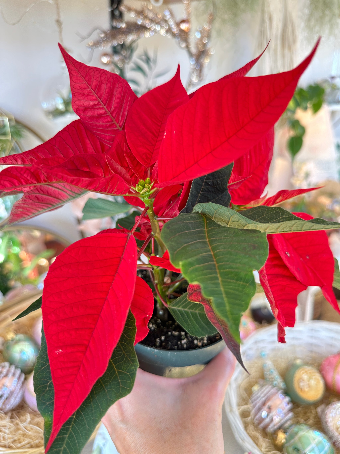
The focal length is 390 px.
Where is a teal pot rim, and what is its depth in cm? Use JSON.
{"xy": [176, 359], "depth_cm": 39.1}
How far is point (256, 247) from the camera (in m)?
0.24
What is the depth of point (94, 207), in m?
0.44
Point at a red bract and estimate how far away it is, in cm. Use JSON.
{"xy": [85, 315], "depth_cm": 25.7}
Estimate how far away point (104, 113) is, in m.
0.31
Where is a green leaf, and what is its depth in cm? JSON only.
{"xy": [217, 262], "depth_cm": 23.8}
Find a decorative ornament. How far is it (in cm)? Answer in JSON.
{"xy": [270, 407], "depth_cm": 52.6}
